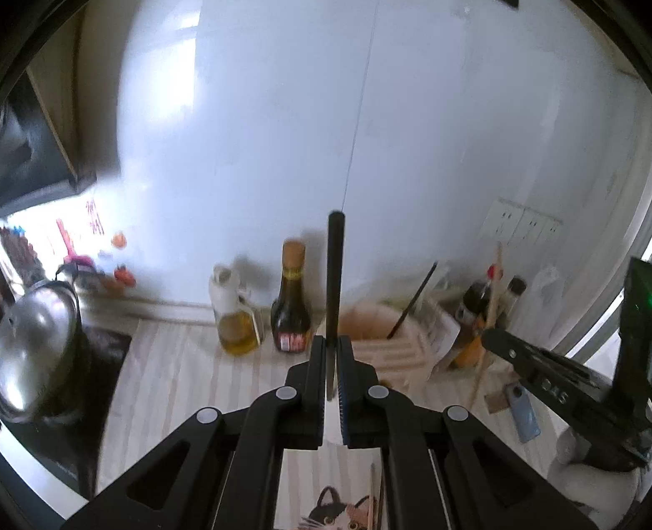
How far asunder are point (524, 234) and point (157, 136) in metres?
0.661

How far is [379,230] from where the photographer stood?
15.45 inches

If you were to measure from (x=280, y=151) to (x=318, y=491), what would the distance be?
0.492 metres

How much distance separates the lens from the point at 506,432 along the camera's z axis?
1.121 ft

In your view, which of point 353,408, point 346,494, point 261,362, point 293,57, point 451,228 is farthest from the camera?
point 261,362

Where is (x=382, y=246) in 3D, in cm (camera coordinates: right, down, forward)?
(9.3, -3.0, 41.4)

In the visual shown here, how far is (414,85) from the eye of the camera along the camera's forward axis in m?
0.249

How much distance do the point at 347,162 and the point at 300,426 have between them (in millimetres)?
317

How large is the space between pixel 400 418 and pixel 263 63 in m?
0.339

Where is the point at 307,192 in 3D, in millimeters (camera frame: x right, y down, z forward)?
(-26, -101, 346)

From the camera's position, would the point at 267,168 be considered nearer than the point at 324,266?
Yes

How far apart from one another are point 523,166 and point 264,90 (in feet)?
1.365

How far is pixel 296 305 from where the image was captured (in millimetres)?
399

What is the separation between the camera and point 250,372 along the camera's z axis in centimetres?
42.7

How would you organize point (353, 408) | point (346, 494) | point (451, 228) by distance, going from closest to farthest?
point (353, 408), point (346, 494), point (451, 228)

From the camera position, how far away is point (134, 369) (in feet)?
1.221

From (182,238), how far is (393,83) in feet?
1.268

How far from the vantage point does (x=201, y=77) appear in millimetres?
223

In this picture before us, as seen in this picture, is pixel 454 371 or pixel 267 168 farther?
pixel 454 371

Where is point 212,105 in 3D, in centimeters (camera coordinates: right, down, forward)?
(-14.1, -20.1, 25.1)

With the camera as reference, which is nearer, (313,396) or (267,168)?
(313,396)

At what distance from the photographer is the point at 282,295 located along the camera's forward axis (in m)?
0.393

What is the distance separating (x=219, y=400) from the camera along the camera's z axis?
374 mm
